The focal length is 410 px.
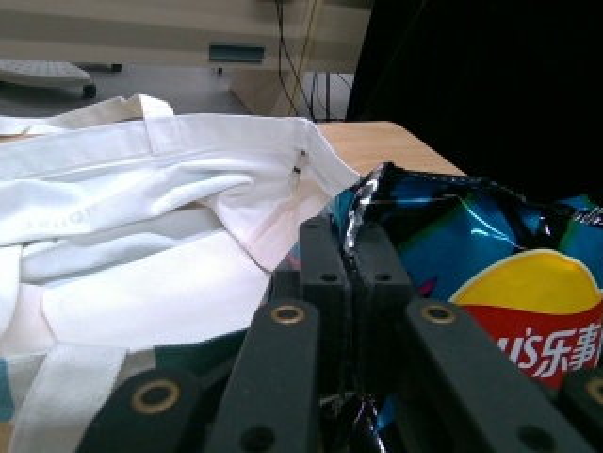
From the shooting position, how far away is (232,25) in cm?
137.8

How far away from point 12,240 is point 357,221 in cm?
27.1

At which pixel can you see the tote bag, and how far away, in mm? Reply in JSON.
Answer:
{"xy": [112, 234], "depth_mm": 307}

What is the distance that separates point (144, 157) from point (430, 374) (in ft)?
1.034

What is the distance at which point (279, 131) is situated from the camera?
32.6 cm

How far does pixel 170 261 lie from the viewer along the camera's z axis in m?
0.314

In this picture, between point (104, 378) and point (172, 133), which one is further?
point (172, 133)

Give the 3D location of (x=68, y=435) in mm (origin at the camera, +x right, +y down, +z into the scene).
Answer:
(-76, 68, 132)

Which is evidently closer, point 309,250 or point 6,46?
point 309,250

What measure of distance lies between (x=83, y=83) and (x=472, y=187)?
1.864 m

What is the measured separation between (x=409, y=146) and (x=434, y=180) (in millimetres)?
533

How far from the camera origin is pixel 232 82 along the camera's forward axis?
2.054 m

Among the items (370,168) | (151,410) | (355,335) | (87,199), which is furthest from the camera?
(370,168)

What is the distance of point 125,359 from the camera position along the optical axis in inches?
5.34

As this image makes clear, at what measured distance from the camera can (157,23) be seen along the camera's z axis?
1273 mm

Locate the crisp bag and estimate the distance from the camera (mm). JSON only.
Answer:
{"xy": [517, 274], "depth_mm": 121}

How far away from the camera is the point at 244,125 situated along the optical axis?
32.4 cm

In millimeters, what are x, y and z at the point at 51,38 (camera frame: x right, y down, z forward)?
(-732, -551, 1179)

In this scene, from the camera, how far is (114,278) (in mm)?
292
